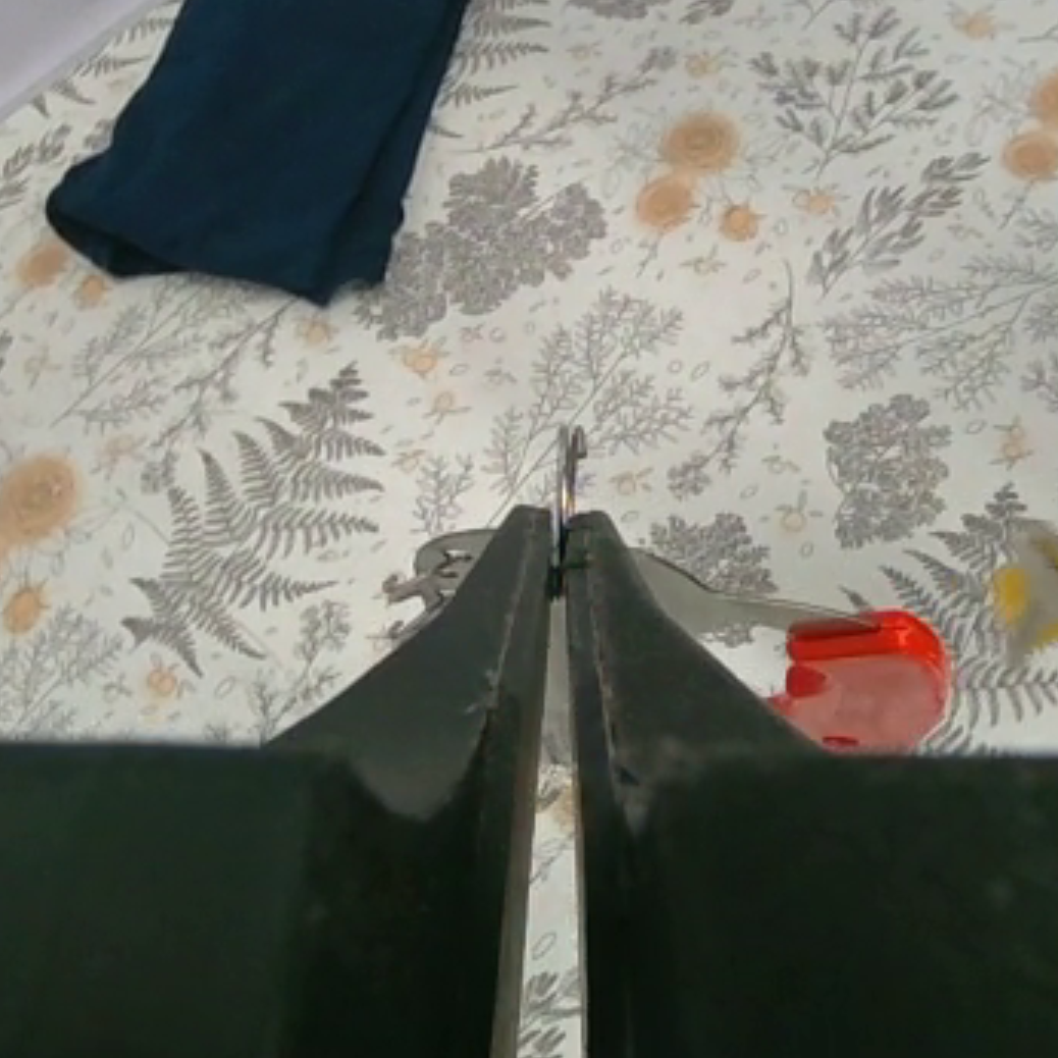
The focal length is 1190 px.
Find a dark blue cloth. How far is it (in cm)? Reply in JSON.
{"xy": [255, 160], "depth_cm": 60.7}
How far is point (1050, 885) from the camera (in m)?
0.03
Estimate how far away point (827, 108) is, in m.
0.60
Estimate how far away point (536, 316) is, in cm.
56.5
